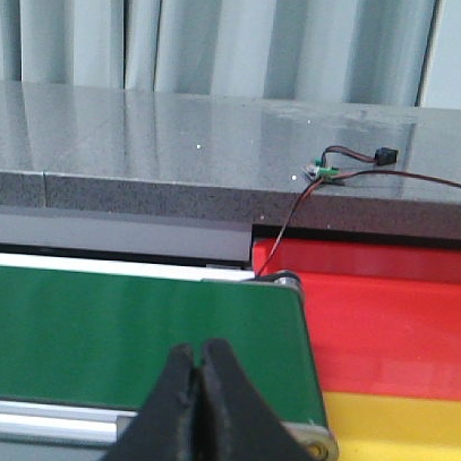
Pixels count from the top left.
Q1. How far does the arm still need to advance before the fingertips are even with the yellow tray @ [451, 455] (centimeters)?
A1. approximately 19.7 centimeters

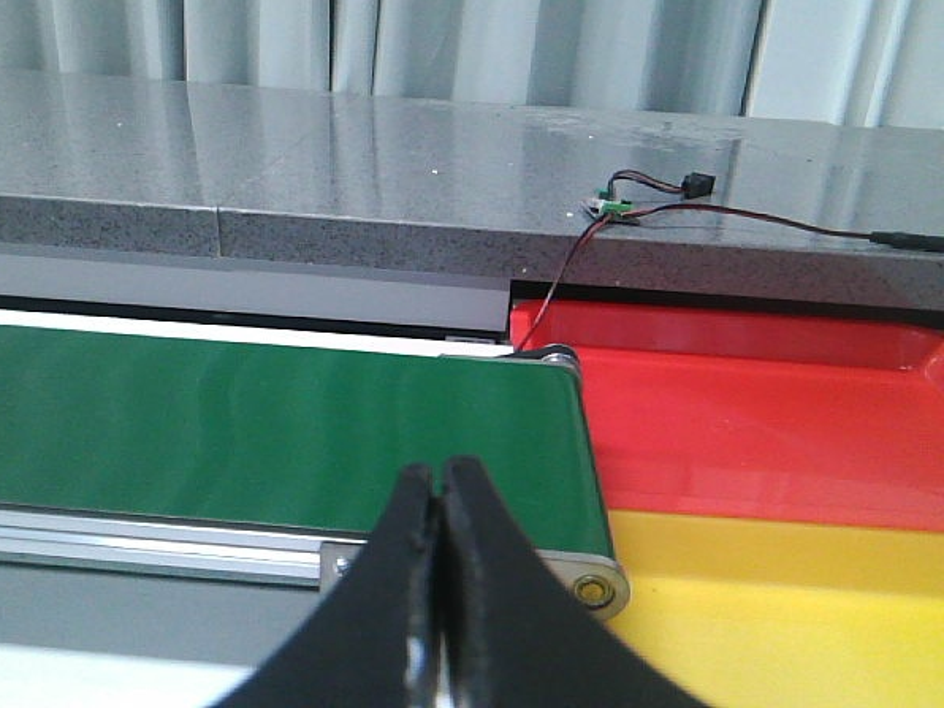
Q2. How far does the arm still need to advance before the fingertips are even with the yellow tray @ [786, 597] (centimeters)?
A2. approximately 20.3 centimeters

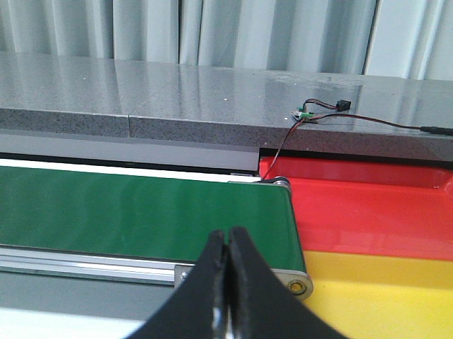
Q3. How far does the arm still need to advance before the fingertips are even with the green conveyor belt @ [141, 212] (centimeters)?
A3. approximately 22.2 centimeters

